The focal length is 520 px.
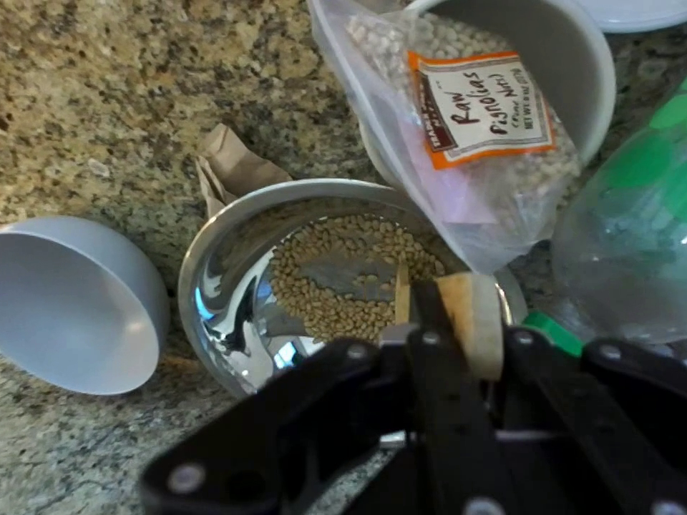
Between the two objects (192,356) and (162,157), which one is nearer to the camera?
(162,157)

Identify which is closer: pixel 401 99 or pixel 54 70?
pixel 401 99

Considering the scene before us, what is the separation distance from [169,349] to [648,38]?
0.459 m

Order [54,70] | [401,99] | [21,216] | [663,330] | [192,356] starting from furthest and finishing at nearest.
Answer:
[192,356] → [21,216] → [54,70] → [663,330] → [401,99]

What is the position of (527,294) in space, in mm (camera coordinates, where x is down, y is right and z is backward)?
(29, 145, -411)

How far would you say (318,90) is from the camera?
346 millimetres

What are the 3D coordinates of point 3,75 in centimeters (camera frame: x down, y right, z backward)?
(-13.2, -24.7, -38.5)

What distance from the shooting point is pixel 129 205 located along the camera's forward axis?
0.429 metres

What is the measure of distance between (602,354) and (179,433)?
0.421 m

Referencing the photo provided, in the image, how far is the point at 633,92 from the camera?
314 mm

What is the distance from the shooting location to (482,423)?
0.090 m

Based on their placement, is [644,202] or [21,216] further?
[21,216]

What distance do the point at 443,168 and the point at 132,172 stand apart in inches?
10.99

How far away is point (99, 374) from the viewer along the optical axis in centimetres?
47.2

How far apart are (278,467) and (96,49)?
0.360 meters

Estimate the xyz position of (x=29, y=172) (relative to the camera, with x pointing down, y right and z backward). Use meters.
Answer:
(-0.069, -0.255, -0.430)

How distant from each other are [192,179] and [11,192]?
170 mm

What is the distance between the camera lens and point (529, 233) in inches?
9.33

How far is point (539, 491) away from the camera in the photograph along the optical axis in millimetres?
83

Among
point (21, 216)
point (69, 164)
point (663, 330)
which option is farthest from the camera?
point (21, 216)

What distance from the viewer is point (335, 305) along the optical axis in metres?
0.419

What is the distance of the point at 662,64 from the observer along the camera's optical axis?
0.994 feet

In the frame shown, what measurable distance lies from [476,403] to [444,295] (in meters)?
0.060
